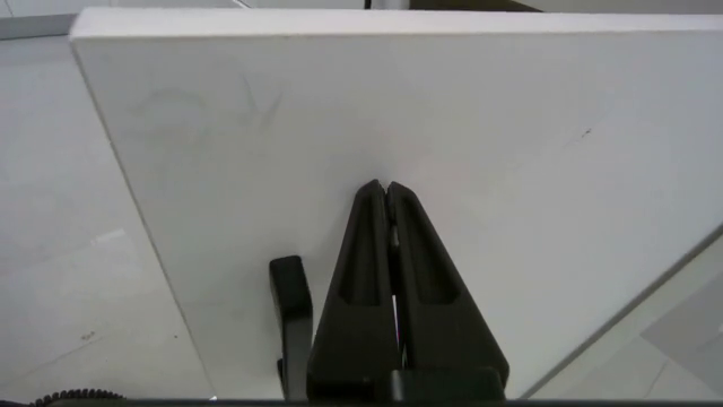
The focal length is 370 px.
Check whether the distance from the camera to pixel 78,231 exceeds 40 centimetres.
=> Yes
Check whether the distance from the camera to pixel 92,315 exceeds 200 centimetres.
=> No
Check whether the distance from the camera to pixel 101,278 exceeds 50 centimetres.
=> Yes
Check whether the distance from the camera to pixel 79,132 exceeds 300 centimetres.
=> No
Check whether the distance from the camera to pixel 38,119 exceeds 68 centimetres.
=> Yes
Check whether the distance from the camera to pixel 83,178 exceeds 50 centimetres.
=> Yes
At what distance from the camera does pixel 52,387 appear? Use cm. Leave out the unit.
=> 65.5
